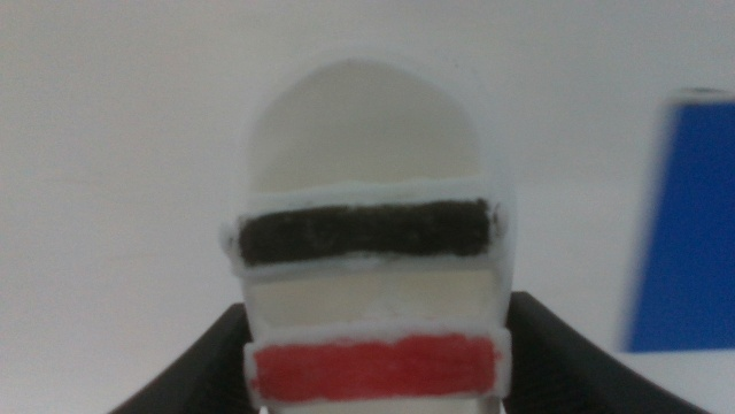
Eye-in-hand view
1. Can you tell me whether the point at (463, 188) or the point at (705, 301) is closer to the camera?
point at (463, 188)
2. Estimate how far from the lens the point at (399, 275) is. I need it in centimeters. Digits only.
9.3
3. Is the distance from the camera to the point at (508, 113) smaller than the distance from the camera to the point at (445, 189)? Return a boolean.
false
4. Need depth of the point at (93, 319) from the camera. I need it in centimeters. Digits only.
21.2
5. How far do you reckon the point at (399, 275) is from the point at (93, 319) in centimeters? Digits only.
17.0
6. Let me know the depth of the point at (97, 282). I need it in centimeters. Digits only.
20.7
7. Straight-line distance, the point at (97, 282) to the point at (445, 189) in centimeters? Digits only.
16.7
